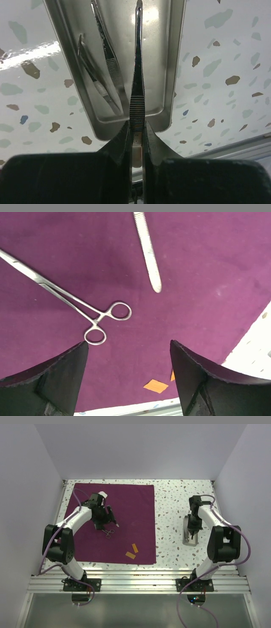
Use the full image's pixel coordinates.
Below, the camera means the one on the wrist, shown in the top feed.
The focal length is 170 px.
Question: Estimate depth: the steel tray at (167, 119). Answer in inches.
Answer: It's about 7.9in away.

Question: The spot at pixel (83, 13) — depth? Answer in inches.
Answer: Roughly 5.1in from the viewpoint.

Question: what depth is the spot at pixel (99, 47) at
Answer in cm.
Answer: About 14.9cm from the camera.

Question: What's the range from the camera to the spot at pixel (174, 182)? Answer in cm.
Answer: About 3.8cm from the camera.

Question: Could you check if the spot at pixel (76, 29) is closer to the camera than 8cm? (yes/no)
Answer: No

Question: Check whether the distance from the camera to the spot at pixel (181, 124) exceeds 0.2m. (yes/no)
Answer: Yes

